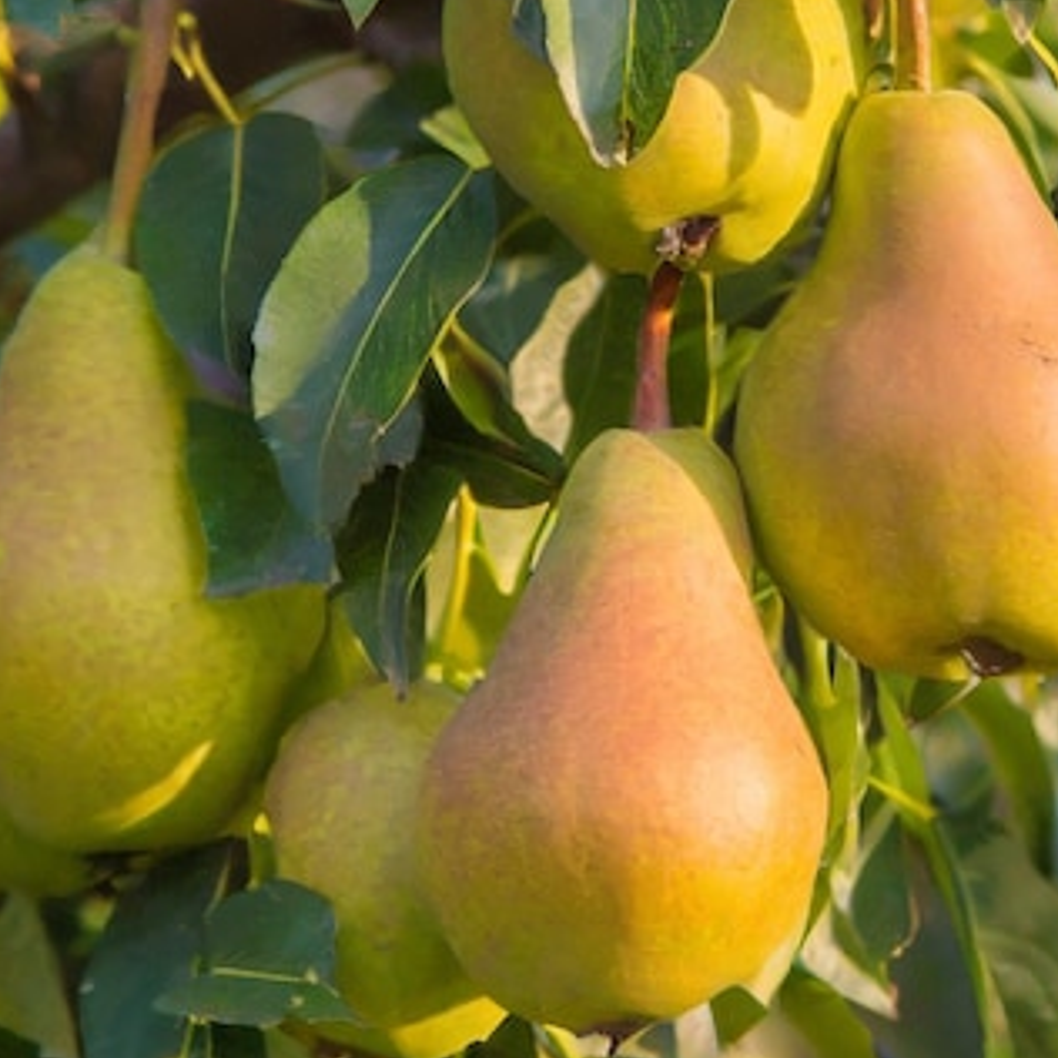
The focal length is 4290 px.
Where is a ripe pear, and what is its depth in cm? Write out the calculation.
Location: (627, 758)
Opposite edges: (594, 1026), (667, 436)
Size in pixels = √((667 - 594)² + (1026 - 436)²) = 594 px
True size ≈ 9.0 cm
Distance = focal length · true size / size in pixels = 4290 · 9.0 / 594 = 65.0 cm
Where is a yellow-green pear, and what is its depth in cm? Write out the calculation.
Location: (95, 590)
Opposite edges: (55, 269), (135, 845)
Size in pixels = √((135 - 55)² + (845 - 269)²) = 582 px
True size ≈ 9.7 cm
Distance = focal length · true size / size in pixels = 4290 · 9.7 / 582 = 71.5 cm
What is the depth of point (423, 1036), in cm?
70.6
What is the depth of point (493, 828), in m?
0.643
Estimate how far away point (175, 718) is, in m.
0.712
